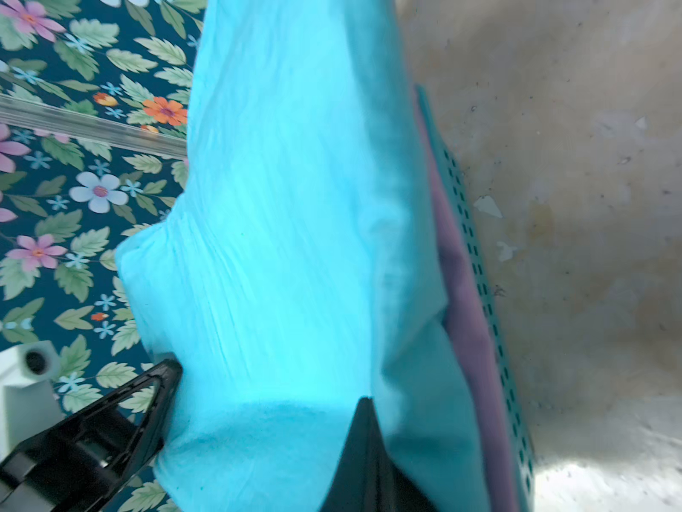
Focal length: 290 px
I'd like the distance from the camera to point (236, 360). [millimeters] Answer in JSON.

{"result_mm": 185}

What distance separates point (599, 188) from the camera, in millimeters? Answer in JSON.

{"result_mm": 129}

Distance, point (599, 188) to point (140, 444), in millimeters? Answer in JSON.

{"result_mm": 353}

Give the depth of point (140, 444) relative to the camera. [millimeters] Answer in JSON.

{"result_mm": 247}

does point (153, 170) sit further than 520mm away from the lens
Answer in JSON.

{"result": true}

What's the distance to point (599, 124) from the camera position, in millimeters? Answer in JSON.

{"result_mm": 129}

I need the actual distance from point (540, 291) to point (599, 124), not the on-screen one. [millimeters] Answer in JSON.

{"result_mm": 82}

